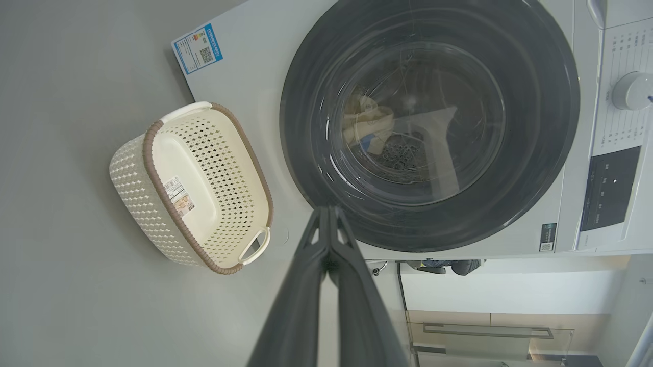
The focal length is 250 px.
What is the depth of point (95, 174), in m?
0.370
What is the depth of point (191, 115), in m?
0.433
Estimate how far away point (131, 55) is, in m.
0.445
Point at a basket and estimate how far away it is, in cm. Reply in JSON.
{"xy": [184, 171], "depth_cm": 51.6}
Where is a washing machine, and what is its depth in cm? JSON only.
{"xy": [445, 115], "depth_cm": 44.1}
